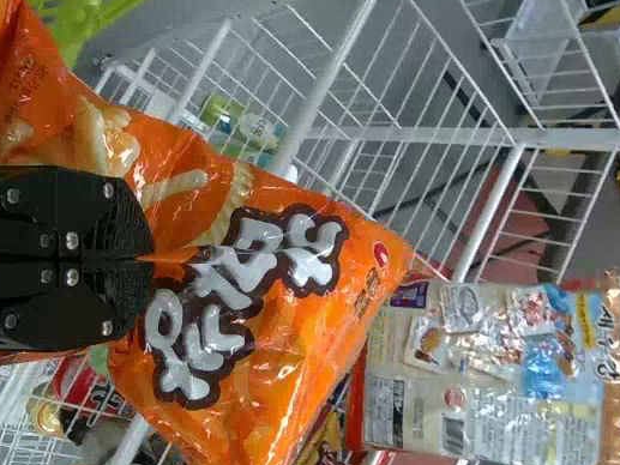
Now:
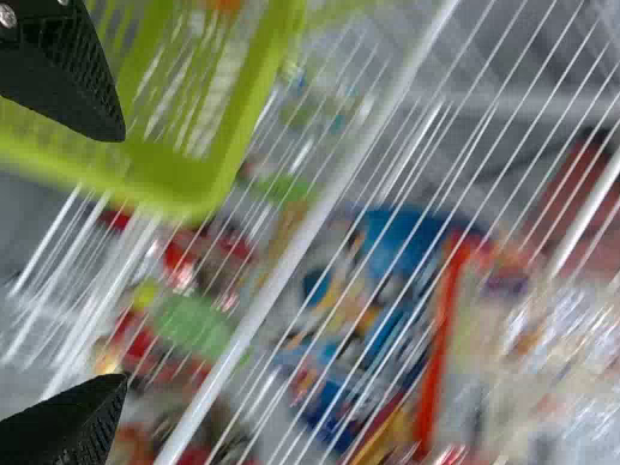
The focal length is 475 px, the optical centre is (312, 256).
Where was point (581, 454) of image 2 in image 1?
[485, 434]
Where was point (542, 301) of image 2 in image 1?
[441, 303]
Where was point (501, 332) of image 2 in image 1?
[413, 330]
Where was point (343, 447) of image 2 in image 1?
hidden
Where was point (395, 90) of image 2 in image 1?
[298, 130]
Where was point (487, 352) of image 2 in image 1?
[400, 353]
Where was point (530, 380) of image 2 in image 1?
[438, 373]
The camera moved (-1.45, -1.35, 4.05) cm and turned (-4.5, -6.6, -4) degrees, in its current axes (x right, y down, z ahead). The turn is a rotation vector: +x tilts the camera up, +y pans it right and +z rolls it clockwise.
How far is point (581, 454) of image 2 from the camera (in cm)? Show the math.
In image 1: (485, 434)
Lens distortion: small
Without the rotation = (485, 434) rotated by (4.5, 6.6, 4) degrees = (532, 414)
Disparity in x = 532 − 581 = -49 px
Pixels from centre = 532 − 312 = 220 px
Depth = (focal length × move right − pixels from centre × move ahead) ÷ disparity = (475 × (-1.45) − 220 × 4.05) ÷ (-49) = (-688.75 − 891) ÷ (-49) = -1579.75 ÷ (-49) = 32.2 cm
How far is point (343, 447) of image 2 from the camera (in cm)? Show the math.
In image 1: hidden, so can't triangulate
Estimated depth ≈ 44.9 cm
